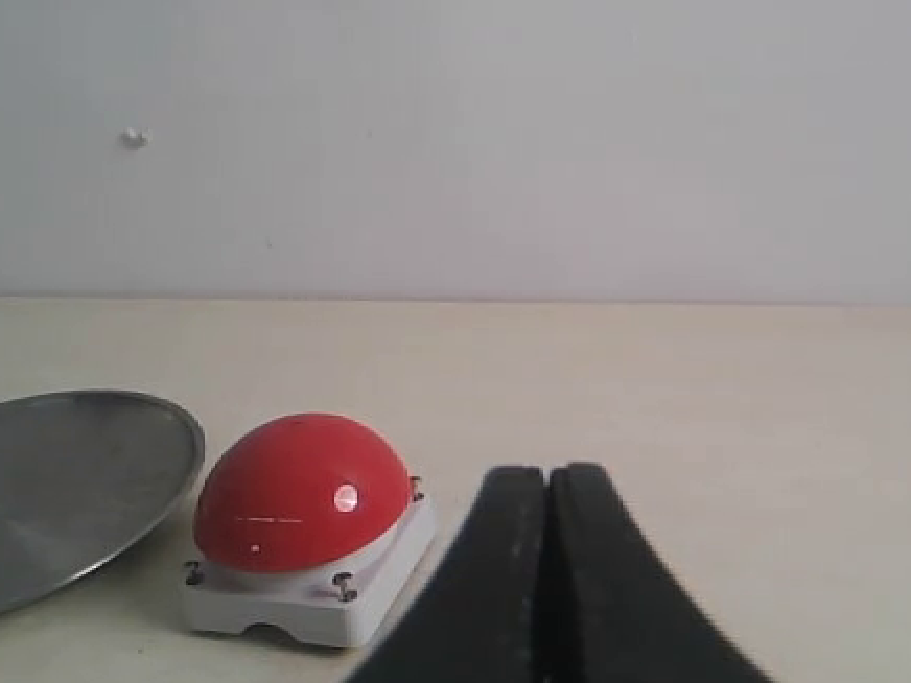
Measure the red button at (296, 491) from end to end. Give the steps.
Physical span ≈ 8.8 cm
Edges: (194, 521), (401, 462)
Apparent span = √((401 - 194)² + (521 - 462)²) = 215 px
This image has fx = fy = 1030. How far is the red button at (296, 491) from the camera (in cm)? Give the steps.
Distance from the camera = focal length · physical span / apparent span = 1030 · 8.8 / 215 = 42.2 cm
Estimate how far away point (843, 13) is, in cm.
62.0
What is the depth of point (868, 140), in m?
0.65
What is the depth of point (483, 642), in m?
0.08
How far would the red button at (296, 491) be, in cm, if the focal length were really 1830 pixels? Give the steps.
Distance from the camera = focal length · physical span / apparent span = 1830 · 8.8 / 215 = 74.9 cm
